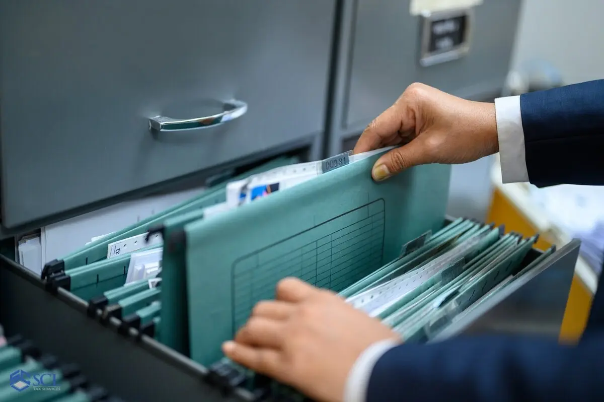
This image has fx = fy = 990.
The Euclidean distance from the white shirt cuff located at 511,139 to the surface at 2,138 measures forty-six centimetres.
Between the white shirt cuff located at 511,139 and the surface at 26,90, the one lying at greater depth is the white shirt cuff located at 511,139.
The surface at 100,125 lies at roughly eighty-three centimetres from the camera.
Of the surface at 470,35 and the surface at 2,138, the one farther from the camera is the surface at 470,35.
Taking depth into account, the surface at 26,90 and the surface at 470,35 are sixty-three centimetres apart.
